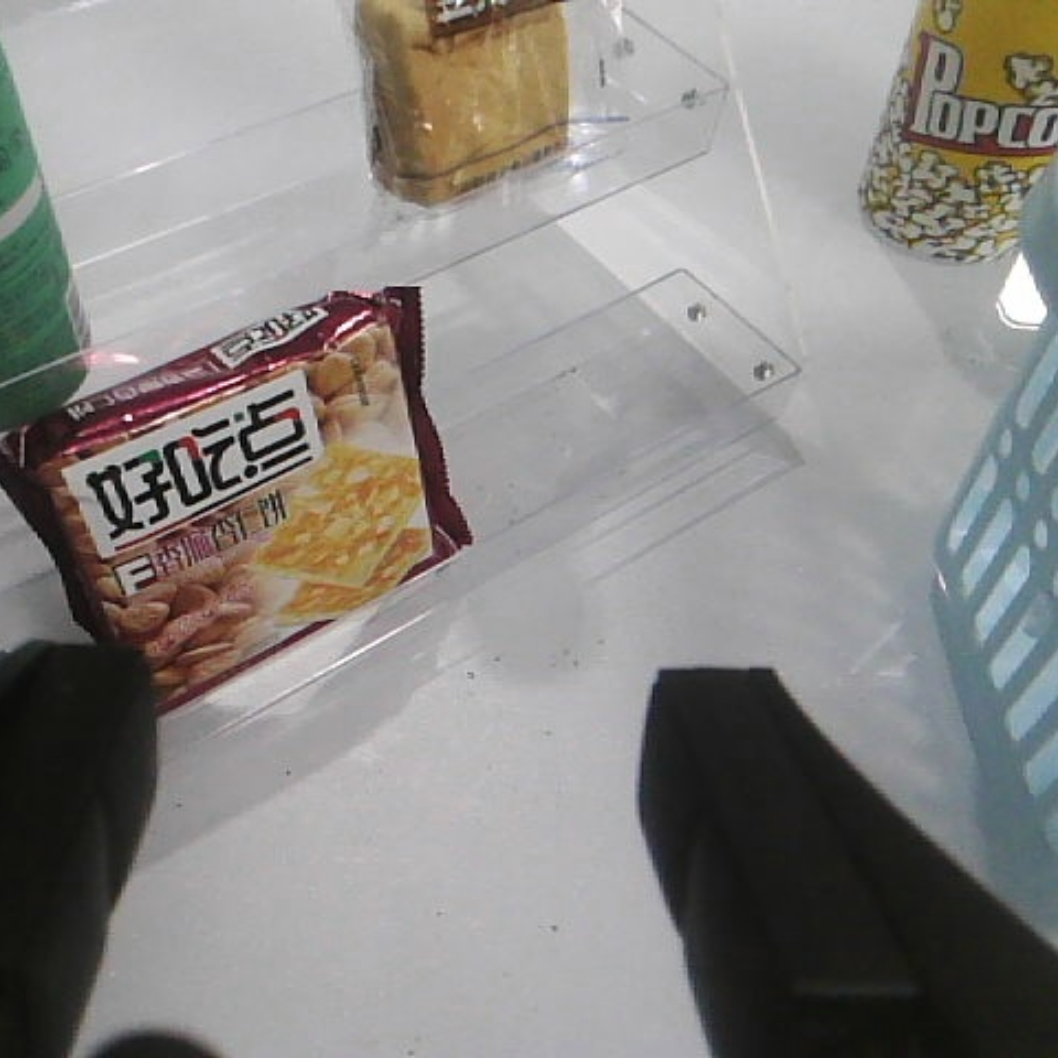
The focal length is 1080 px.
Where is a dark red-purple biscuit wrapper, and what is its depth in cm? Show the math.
Position in the image: (241, 499)
Endpoints: (64, 585), (427, 404)
Size in pixels = √((427 - 64)² + (585 - 404)²) = 406 px
Real size ≈ 13.6 cm
Distance = focal length × real size / size in pixels = 1080 × 13.6 / 406 = 36.2 cm
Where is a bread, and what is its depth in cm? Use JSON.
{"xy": [463, 91], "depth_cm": 38.8}
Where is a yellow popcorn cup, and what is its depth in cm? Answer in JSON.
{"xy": [988, 133], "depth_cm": 49.9}
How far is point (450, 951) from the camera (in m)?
0.357
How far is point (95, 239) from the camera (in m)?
0.570
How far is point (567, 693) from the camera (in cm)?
41.2
